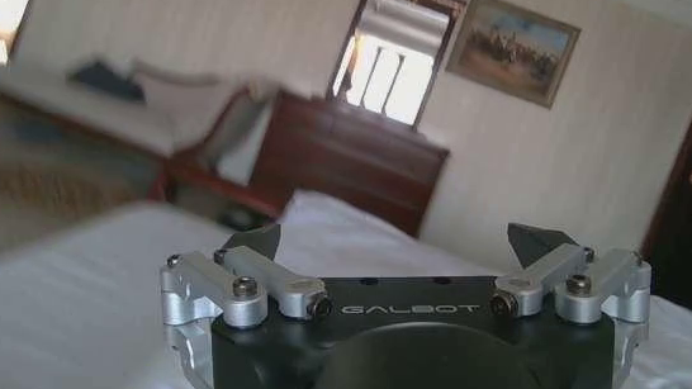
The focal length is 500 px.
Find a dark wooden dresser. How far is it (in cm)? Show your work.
Position in the image: (331, 147)
Edges: (265, 138), (433, 191)
Span in the image = sqrt((433 - 265)^2 + (191 - 138)^2) = 176 px
Real span: about 110.3 cm
Depth = focal length * real span / span in the image = 500 * 110.3 / 176 = 313.4 cm
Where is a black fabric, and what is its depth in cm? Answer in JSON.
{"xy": [96, 75], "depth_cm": 332.9}
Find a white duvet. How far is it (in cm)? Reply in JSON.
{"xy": [64, 340], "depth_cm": 84.5}
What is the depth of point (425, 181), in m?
3.12
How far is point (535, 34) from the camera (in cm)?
350.1
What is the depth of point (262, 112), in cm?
342.9
